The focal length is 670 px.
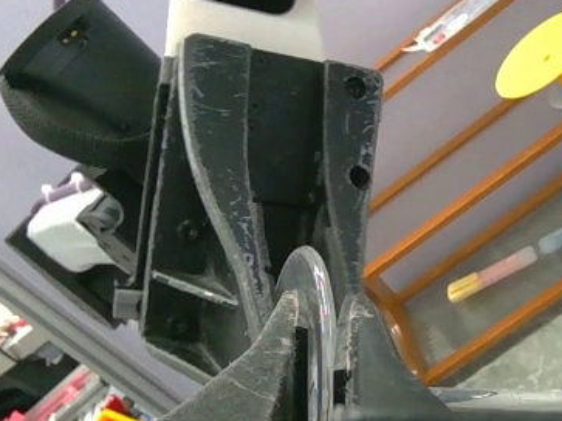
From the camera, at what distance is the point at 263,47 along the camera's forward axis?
0.234 meters

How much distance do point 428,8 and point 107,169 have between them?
1.900ft

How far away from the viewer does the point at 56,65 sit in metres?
0.279

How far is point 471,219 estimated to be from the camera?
85.7 centimetres

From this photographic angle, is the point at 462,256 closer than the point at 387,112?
No

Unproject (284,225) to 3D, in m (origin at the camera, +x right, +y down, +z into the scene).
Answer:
(0.002, 0.005, 0.212)

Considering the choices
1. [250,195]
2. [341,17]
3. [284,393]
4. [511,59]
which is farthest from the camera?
[341,17]

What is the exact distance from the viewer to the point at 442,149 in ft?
2.653

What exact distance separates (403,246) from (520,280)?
0.531ft

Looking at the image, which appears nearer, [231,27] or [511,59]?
[231,27]

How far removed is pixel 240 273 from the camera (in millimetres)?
184

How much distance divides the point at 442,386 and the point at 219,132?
62.1 cm

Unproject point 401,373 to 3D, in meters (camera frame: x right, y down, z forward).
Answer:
(0.017, 0.023, 0.092)

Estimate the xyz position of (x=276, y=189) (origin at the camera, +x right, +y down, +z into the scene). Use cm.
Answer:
(-0.1, -0.6, 21.3)

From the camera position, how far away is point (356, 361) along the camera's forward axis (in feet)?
0.318

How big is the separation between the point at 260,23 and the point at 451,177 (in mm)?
623

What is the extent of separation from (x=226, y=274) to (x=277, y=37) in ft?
0.282

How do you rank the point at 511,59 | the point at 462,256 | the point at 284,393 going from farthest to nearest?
1. the point at 462,256
2. the point at 511,59
3. the point at 284,393

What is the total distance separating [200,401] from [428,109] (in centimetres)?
75.2

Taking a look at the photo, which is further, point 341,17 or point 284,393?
point 341,17

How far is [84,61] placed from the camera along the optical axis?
0.282 metres

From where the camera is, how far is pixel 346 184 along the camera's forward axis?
0.678ft

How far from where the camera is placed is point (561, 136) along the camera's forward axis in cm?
66.1
